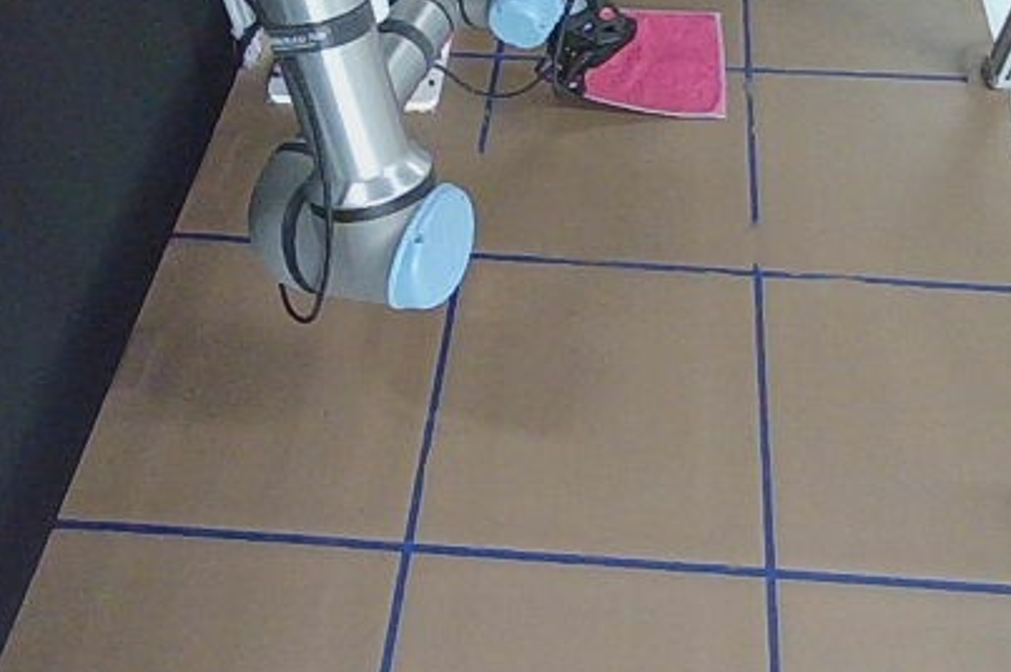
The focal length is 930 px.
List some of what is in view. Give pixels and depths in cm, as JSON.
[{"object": "pink square towel", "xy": [676, 61], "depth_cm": 146.3}]
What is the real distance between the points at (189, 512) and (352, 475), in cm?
18.2
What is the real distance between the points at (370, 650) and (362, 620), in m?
0.033
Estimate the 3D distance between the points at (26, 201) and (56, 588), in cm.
43.6
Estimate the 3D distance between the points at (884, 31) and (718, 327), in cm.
65.9
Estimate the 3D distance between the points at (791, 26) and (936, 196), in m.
0.401
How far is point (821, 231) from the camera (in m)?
1.278
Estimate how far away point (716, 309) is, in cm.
120.0
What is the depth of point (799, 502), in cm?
105.3
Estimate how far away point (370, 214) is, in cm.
79.2
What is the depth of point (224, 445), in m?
1.091
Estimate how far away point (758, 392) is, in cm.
113.2
